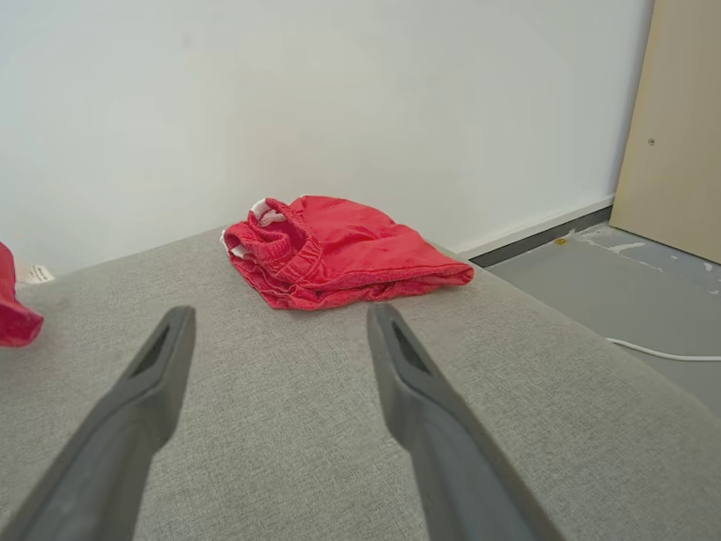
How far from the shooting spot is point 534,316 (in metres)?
0.324

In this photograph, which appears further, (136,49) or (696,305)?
(696,305)

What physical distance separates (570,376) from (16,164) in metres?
0.656

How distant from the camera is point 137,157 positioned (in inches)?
23.07

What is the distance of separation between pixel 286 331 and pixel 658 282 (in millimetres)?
896

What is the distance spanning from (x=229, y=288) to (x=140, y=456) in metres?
0.300

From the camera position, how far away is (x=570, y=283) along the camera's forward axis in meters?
0.961

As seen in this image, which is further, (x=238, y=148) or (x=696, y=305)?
(x=696, y=305)

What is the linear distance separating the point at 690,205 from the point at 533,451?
97.9 cm

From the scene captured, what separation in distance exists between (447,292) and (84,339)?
0.284m

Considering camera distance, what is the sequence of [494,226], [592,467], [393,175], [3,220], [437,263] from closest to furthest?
[592,467] → [437,263] → [3,220] → [393,175] → [494,226]

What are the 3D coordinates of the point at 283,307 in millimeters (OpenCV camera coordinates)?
(-59, 28, 324)

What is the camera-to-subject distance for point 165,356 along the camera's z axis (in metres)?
0.085

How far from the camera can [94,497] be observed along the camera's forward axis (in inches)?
2.17

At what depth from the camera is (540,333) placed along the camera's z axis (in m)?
0.306

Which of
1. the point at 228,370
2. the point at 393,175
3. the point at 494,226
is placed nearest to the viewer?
the point at 228,370

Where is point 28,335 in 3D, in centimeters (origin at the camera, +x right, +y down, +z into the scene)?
(-25.0, 4.8, 28.9)

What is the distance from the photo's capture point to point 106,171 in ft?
1.873

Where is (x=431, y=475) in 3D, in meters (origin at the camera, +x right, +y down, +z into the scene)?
(0.012, 0.036, 0.075)

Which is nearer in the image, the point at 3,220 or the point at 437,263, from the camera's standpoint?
the point at 437,263

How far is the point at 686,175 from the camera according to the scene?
0.968 meters

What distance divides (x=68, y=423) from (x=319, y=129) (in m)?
0.580

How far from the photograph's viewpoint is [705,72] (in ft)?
2.905
